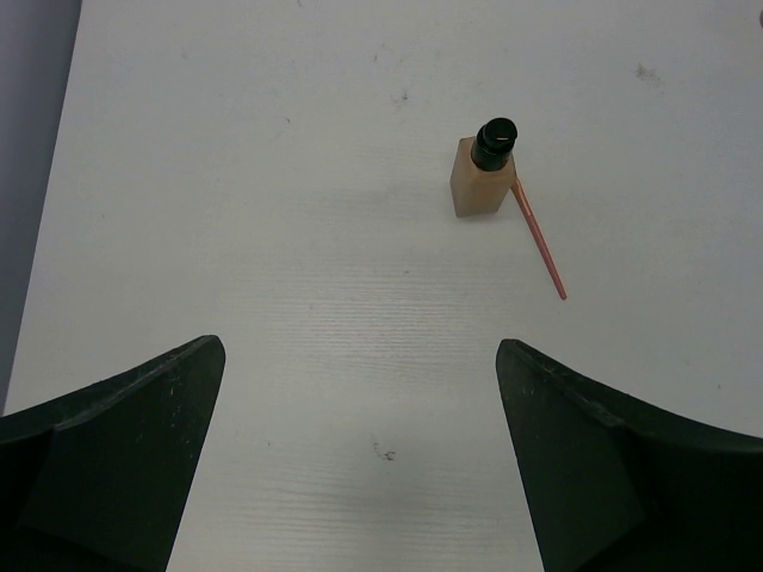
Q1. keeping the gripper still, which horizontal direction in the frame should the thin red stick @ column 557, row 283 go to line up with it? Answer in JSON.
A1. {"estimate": "left"}

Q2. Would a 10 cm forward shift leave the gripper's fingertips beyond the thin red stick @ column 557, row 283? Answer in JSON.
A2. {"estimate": false}

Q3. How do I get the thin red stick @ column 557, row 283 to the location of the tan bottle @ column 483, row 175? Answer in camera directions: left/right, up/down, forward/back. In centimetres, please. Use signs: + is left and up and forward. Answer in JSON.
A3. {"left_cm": 6.5, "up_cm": 6.4, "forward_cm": -5.0}

